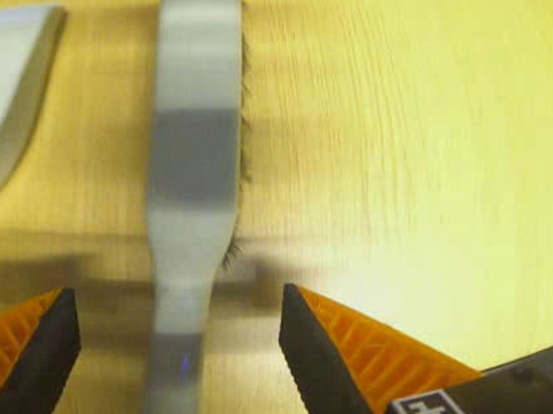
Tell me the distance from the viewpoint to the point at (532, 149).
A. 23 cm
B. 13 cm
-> A
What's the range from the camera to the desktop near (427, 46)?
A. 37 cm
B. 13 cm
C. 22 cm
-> C
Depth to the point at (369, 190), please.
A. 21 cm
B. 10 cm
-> A
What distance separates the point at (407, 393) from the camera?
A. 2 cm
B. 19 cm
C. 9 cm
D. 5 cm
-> C
